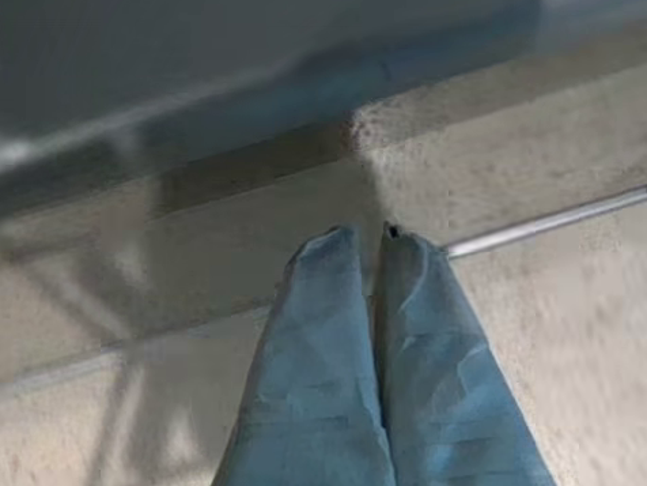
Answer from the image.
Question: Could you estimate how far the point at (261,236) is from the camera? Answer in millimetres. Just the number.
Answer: 364

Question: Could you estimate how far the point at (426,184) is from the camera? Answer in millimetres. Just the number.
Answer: 360

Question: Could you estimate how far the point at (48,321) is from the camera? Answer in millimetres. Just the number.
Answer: 362

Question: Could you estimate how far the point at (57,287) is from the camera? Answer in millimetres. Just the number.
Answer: 363

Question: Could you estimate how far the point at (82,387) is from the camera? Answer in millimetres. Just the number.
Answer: 360

